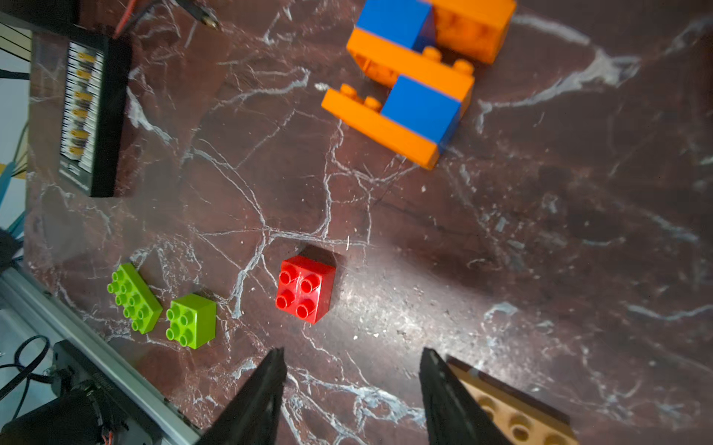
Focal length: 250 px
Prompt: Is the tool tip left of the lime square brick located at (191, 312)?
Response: no

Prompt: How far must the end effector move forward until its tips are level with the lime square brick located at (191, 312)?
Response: roughly 9cm

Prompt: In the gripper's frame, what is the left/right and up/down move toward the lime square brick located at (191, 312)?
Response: left by 13cm / down by 7cm

